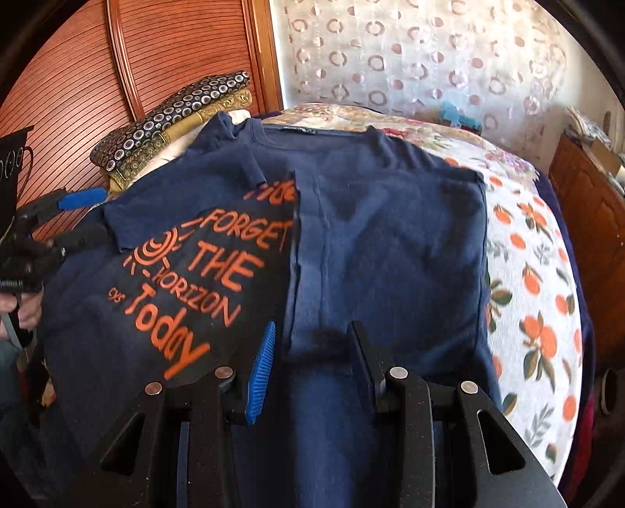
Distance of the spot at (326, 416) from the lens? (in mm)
92 mm

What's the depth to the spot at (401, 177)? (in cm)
20.9 cm

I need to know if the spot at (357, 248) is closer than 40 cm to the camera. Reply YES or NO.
YES

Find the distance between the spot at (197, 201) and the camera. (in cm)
20.0 cm

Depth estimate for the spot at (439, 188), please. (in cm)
19.4 cm

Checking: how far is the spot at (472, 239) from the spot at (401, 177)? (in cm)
9.4 cm

